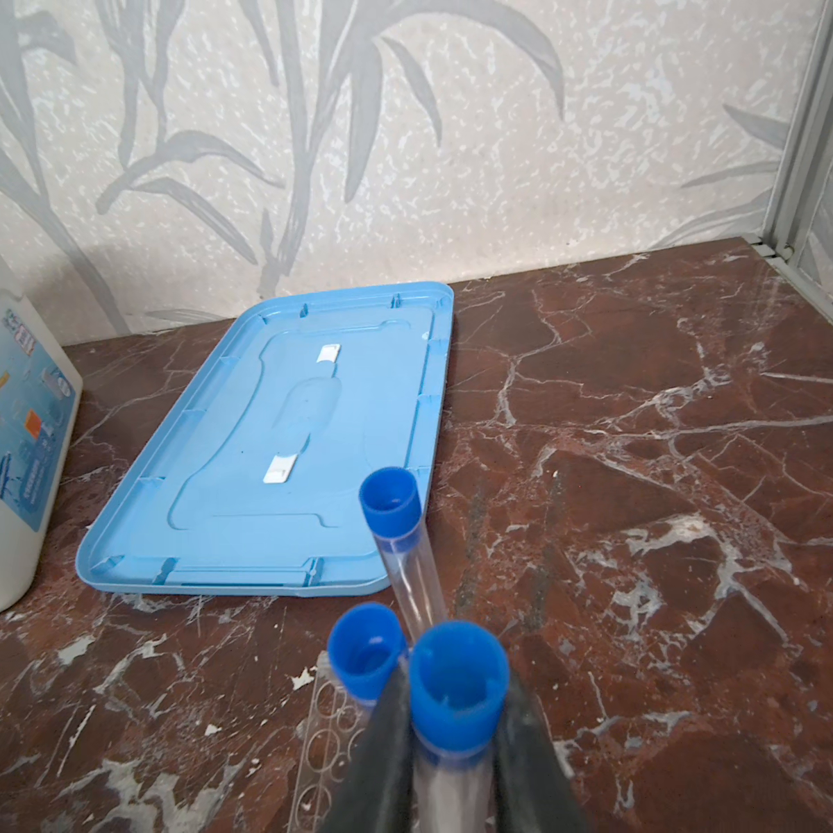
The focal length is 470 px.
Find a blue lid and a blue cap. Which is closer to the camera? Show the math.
Blue lid: at (392, 507), depth: about 12.6 cm
Blue cap: at (457, 661), depth: about 7.9 cm
Compare the depths: 7.9 < 12.6
Closer to the camera: blue cap
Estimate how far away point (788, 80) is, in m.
0.45
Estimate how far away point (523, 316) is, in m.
0.47
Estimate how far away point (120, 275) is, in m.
0.58
